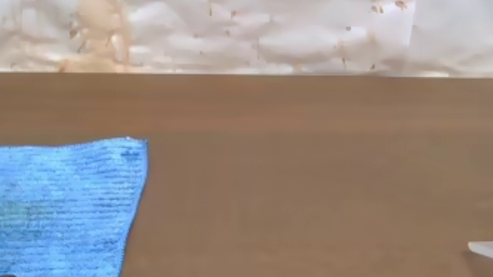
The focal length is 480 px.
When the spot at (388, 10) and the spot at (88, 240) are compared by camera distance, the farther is the spot at (388, 10).
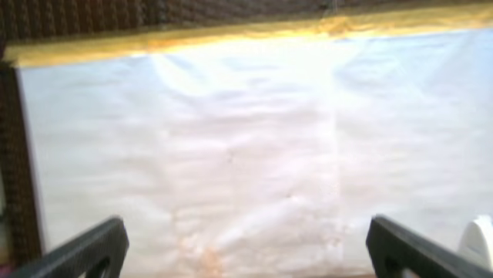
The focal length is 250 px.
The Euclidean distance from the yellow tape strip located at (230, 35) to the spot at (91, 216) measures 638 millimetres.
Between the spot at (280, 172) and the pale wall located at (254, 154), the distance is 89 millimetres.
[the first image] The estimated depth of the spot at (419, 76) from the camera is 639 millimetres.
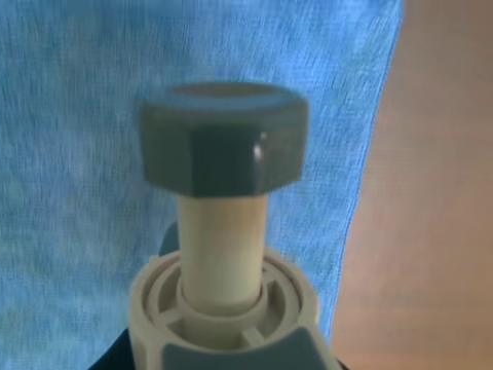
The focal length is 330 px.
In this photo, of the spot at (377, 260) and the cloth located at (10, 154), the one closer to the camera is the cloth located at (10, 154).
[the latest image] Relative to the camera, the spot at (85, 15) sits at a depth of 155 millimetres.
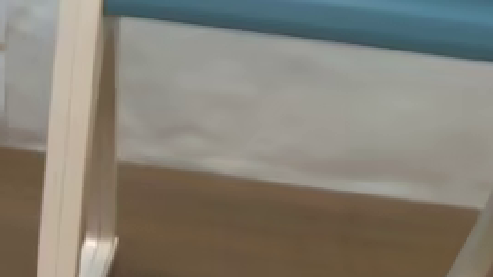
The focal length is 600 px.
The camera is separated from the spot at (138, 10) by 305 millimetres.
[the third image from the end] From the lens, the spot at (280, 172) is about 699 millimetres away.
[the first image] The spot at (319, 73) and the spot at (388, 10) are 115 millimetres apart.
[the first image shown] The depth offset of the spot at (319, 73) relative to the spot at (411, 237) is 259 millimetres.
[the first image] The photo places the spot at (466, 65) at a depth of 641 millimetres.
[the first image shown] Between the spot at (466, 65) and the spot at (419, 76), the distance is 67 millimetres.
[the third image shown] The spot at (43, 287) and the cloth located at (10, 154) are 82 millimetres apart.
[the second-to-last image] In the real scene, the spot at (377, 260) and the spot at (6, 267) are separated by 224 millimetres, point to point.
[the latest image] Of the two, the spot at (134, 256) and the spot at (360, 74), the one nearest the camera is the spot at (134, 256).
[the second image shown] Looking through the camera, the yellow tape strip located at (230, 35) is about 667 millimetres away.
